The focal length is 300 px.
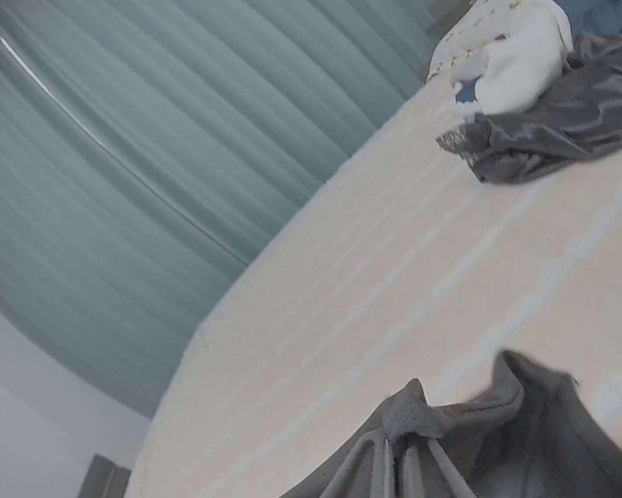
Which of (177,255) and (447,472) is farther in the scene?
(177,255)

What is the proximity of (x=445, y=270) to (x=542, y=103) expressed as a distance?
18.6 centimetres

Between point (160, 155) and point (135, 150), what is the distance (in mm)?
147

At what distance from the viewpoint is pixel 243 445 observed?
1.095 feet

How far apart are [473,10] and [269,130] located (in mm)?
1018

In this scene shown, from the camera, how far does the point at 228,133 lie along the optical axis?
1.447 meters

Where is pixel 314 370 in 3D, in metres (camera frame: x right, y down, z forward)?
(0.000, 0.129, 0.309)

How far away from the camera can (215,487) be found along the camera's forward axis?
32.5 cm

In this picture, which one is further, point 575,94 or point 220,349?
point 220,349

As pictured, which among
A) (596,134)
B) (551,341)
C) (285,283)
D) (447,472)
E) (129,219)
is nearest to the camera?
(447,472)

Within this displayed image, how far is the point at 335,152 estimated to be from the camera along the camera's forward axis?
1.488m

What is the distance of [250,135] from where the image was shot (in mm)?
1455

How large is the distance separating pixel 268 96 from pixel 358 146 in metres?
0.497

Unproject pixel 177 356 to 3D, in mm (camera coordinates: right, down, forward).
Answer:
(-913, 682, 1922)

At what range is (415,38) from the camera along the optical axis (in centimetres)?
130.6

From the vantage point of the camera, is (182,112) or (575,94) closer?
(575,94)

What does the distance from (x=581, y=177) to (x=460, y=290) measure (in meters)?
0.134

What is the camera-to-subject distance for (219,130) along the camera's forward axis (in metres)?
1.440

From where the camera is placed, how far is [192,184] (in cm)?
152.7

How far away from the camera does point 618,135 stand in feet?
0.484

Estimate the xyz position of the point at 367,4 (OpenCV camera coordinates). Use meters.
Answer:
(0.207, -1.195, 1.242)

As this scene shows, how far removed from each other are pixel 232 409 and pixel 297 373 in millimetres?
184

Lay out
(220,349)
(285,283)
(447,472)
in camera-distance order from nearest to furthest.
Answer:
1. (447,472)
2. (285,283)
3. (220,349)
